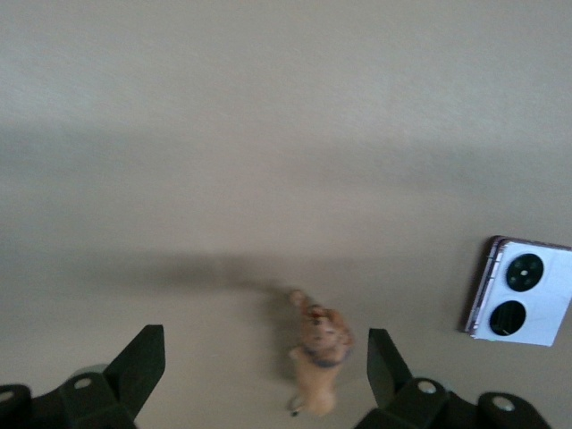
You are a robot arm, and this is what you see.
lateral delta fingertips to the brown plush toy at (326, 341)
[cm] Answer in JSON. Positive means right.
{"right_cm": 3.2}
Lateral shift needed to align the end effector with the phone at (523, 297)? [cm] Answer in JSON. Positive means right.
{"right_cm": 19.6}
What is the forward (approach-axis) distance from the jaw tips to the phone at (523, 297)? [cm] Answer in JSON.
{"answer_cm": 10.8}
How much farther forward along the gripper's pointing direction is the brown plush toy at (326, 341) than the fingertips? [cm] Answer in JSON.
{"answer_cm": 3.3}
